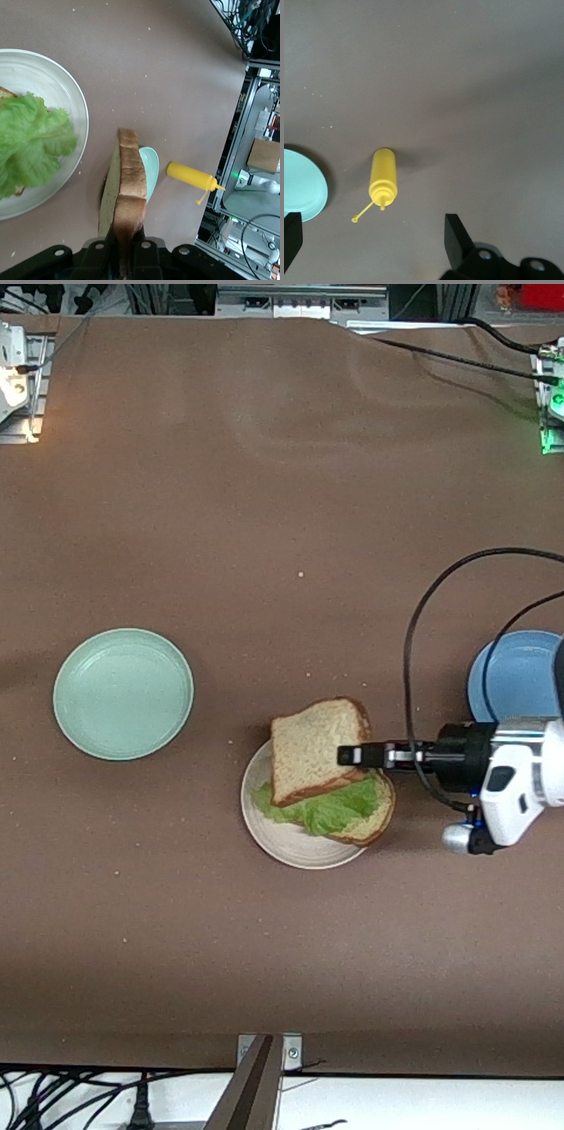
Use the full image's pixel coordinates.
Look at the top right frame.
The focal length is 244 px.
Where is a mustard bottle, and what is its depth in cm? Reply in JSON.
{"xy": [383, 178], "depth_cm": 41.3}
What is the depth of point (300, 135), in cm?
52.8
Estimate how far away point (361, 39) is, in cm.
45.7
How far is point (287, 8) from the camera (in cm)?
44.1
